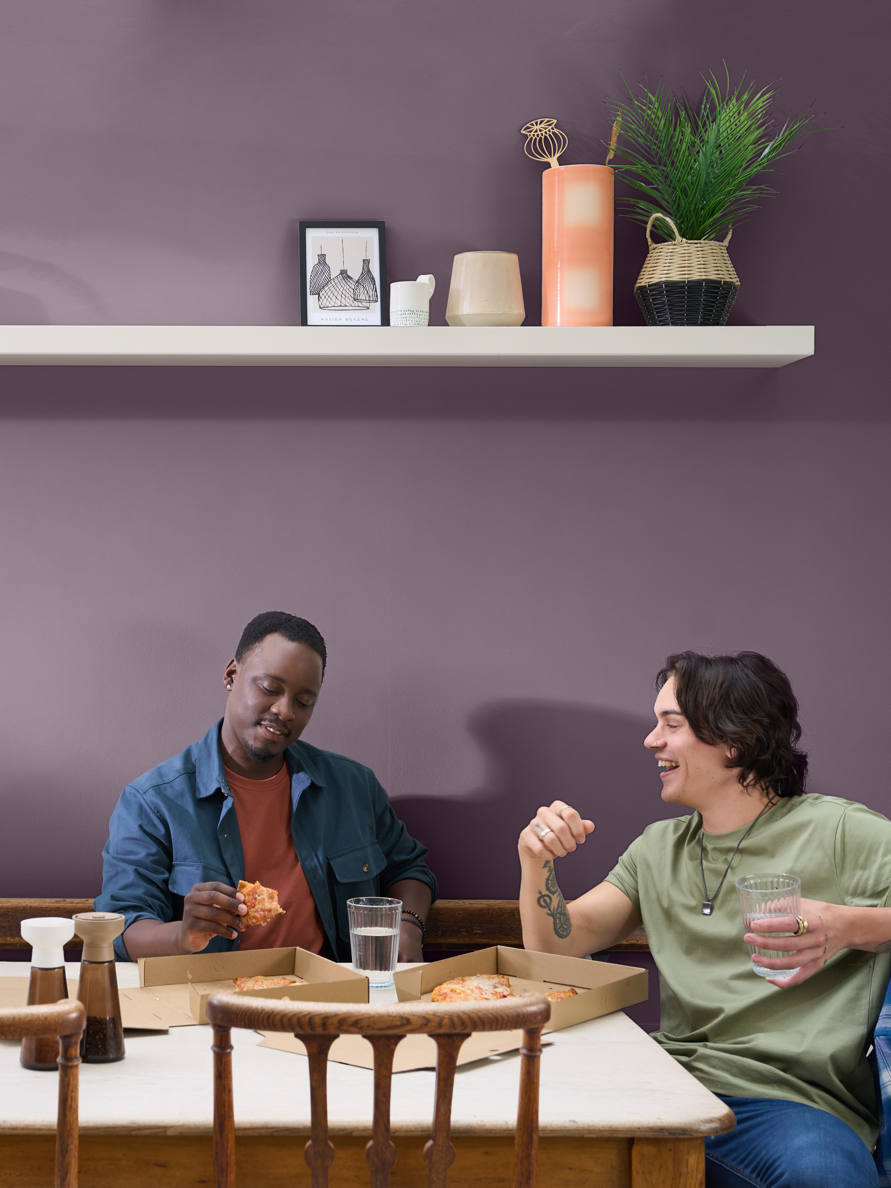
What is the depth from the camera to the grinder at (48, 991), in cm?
235.3
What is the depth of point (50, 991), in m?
2.32
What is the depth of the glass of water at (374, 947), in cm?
294.0
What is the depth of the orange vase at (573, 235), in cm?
340.0
